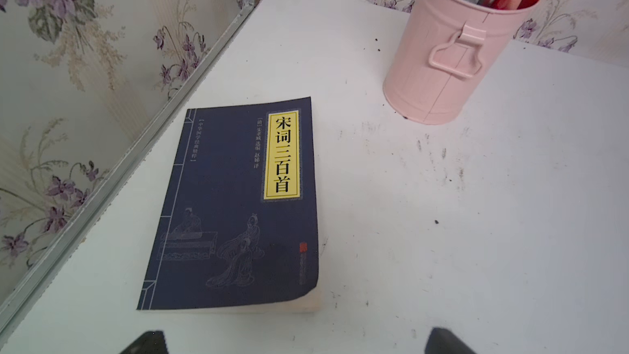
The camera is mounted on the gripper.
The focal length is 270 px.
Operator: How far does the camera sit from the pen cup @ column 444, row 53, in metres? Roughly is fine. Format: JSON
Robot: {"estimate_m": 0.23}
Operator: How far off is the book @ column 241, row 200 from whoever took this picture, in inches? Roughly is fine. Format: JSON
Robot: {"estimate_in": 9}
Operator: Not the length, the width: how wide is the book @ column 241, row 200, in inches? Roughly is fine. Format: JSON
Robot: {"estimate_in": 5}
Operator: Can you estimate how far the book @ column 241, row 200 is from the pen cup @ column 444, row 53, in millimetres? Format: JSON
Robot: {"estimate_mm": 207}
